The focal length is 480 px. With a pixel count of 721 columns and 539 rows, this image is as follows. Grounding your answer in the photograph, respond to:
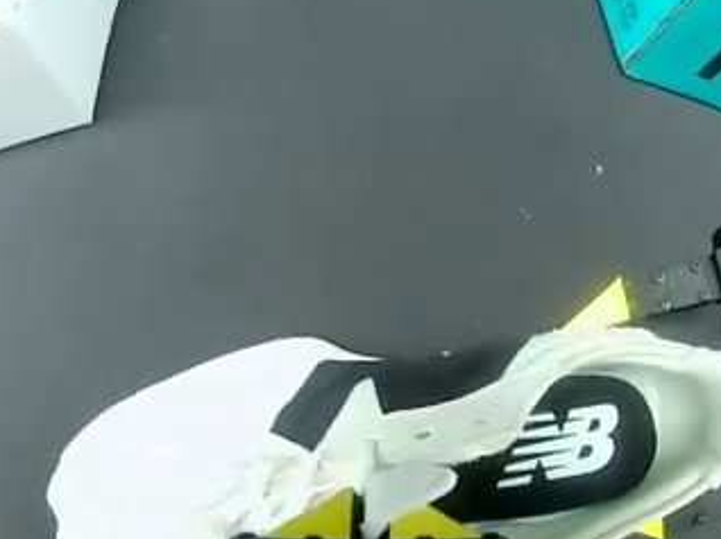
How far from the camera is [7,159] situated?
0.239 meters

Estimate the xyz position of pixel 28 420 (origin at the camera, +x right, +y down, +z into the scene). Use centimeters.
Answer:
(-18.2, 7.7, 20.5)

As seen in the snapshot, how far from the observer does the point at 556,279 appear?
23.7cm

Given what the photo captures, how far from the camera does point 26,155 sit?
9.45 inches

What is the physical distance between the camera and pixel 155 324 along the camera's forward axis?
0.726ft

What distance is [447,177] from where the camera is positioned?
24.6 cm

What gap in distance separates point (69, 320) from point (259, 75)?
17.1 cm

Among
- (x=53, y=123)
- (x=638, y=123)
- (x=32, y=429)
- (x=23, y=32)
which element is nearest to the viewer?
(x=23, y=32)

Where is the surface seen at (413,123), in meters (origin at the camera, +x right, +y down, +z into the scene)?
(0.029, -0.080, 0.253)

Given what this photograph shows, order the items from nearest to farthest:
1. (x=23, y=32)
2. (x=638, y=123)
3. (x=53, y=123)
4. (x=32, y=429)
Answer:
(x=23, y=32) < (x=32, y=429) < (x=53, y=123) < (x=638, y=123)

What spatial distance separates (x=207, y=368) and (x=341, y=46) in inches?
7.67

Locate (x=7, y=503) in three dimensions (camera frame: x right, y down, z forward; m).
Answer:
(-0.204, 0.127, 0.193)

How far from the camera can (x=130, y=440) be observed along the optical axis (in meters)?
0.167

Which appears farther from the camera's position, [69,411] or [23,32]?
[69,411]

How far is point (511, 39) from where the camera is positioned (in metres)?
0.272

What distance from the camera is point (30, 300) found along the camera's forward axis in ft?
0.723

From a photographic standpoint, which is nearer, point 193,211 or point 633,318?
point 633,318

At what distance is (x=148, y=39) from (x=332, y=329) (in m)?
0.220

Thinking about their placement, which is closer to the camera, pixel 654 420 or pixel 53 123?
pixel 654 420

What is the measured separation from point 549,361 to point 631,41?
0.241 m

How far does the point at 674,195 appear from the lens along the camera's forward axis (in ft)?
0.837

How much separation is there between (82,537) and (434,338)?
0.611ft

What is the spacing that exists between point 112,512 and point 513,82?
0.995ft
